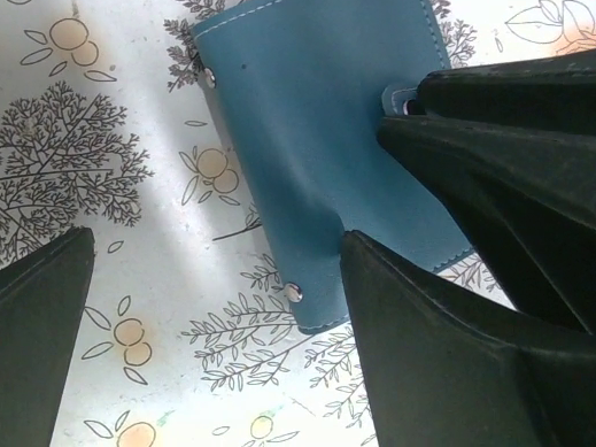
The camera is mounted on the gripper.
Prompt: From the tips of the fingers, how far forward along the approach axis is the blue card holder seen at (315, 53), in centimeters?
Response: Something like 4.2 centimeters.

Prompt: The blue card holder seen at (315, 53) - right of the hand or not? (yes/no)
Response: yes

